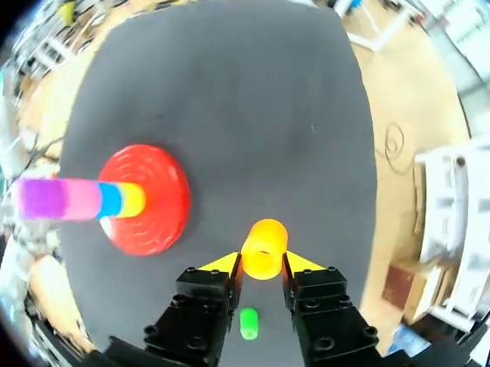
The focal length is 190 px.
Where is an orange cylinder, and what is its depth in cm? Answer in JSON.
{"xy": [264, 248], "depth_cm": 10.7}
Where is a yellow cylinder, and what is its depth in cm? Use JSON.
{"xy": [134, 198], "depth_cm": 19.2}
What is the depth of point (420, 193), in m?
1.07
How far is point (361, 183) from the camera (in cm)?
26.8
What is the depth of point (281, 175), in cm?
25.9
